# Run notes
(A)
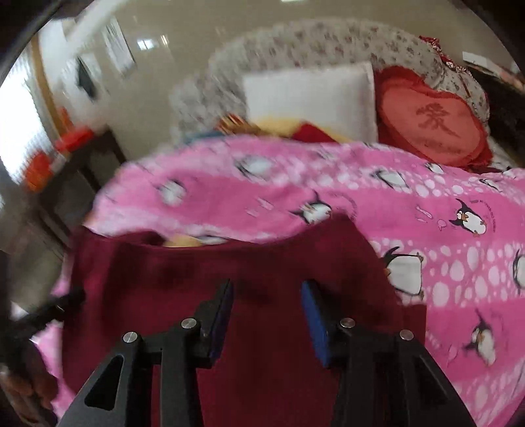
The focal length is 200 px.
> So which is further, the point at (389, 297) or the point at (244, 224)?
The point at (244, 224).
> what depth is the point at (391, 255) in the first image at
0.155 m.
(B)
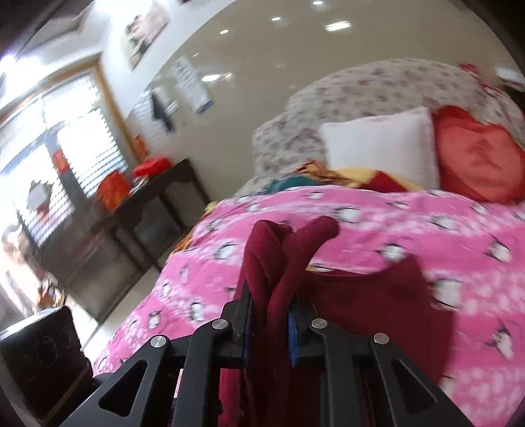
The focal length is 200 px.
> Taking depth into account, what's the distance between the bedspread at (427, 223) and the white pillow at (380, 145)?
0.377 m.
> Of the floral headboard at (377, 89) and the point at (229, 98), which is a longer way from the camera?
The point at (229, 98).
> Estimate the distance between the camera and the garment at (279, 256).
0.101 m.
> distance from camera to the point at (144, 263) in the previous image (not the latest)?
0.162 m.
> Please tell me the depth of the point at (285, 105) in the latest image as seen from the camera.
0.959 m.
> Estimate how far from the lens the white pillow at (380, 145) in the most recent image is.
0.514 m.
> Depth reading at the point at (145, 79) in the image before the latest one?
0.820 m.
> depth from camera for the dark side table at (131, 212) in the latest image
1.292 m.
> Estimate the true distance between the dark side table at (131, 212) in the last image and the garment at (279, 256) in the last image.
1.569 m.
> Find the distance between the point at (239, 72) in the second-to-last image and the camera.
0.549 m.
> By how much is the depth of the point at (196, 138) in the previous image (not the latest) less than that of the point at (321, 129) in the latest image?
0.144 m.
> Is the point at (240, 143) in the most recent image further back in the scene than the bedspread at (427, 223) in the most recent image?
Yes.
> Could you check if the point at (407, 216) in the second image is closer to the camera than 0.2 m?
No.
